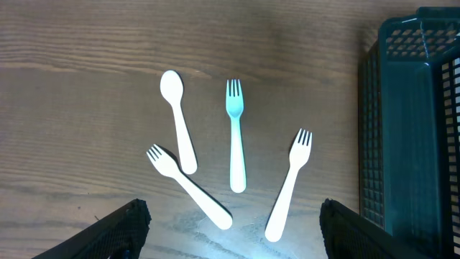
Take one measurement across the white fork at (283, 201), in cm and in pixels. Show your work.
Physical span ≈ 16.0 cm
Endpoints: (270, 241), (307, 131)
Apparent span = √((307 − 270)² + (241 − 131)²) = 116 px
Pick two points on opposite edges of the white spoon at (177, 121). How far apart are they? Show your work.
Physical span ≈ 15.9 cm
Endpoints: (168, 70), (187, 174)
Apparent span = √((187 − 168)² + (174 − 70)²) = 106 px
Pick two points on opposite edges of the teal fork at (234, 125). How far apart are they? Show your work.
Physical span ≈ 16.4 cm
Endpoints: (233, 79), (237, 192)
Apparent span = √((237 − 233)² + (192 − 79)²) = 113 px
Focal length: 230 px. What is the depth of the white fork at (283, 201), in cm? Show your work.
Distance from the camera = focal length × physical span / apparent span = 230 × 16.0 / 116 = 31.7 cm
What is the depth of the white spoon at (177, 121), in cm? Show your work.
Distance from the camera = focal length × physical span / apparent span = 230 × 15.9 / 106 = 34.5 cm
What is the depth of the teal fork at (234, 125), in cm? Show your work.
Distance from the camera = focal length × physical span / apparent span = 230 × 16.4 / 113 = 33.4 cm
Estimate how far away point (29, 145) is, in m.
0.360
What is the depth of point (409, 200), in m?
0.311
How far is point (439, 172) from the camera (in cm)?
31.1
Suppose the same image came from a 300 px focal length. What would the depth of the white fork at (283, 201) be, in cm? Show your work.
Distance from the camera = focal length × physical span / apparent span = 300 × 16.0 / 116 = 41.4 cm
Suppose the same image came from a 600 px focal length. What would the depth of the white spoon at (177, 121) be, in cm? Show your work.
Distance from the camera = focal length × physical span / apparent span = 600 × 15.9 / 106 = 90.0 cm
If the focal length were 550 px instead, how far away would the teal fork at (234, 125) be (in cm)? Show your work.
Distance from the camera = focal length × physical span / apparent span = 550 × 16.4 / 113 = 79.8 cm
